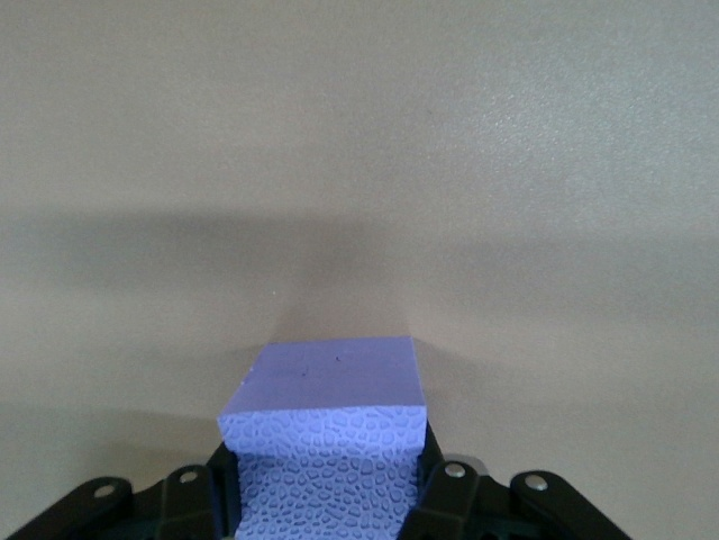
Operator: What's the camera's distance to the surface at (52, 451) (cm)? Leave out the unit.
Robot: 19.5
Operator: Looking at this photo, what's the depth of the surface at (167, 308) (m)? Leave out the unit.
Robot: 0.179
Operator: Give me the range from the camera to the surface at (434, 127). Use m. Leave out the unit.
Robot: 0.160
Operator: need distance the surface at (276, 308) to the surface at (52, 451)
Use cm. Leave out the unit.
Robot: 12.6
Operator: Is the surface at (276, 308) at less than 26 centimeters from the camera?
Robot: yep
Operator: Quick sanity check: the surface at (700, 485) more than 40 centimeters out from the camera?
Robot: nope
